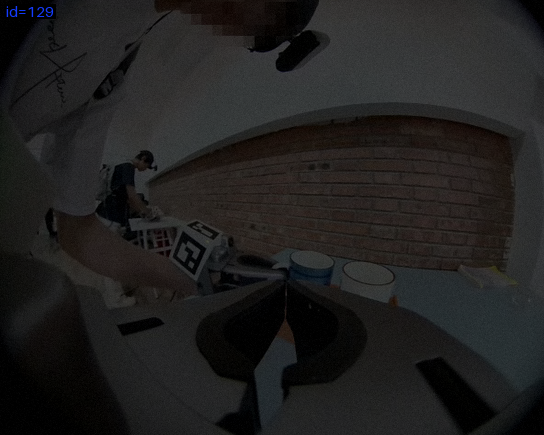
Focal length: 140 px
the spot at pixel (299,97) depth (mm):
516
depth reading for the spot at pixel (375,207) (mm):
499
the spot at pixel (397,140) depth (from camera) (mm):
409
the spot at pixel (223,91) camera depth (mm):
840
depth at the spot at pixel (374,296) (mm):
135
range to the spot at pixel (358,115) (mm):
451
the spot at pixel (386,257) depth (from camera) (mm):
479
